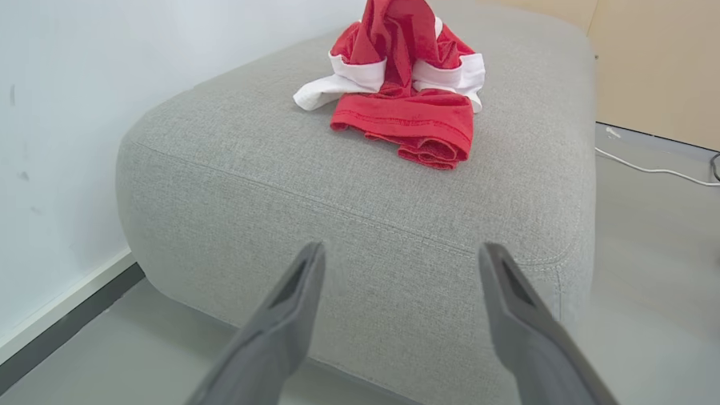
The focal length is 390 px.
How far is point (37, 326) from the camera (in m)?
0.519
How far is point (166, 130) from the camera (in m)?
0.425
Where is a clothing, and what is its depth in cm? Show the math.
Location: (407, 79)
Edges: (371, 139), (450, 32)
Apparent span = √((450 - 371)² + (139 - 32)²) = 133 px
Real span ≈ 14.8 cm
Depth = focal length · real span / apparent span = 390 · 14.8 / 133 = 43.4 cm
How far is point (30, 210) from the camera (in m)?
0.478
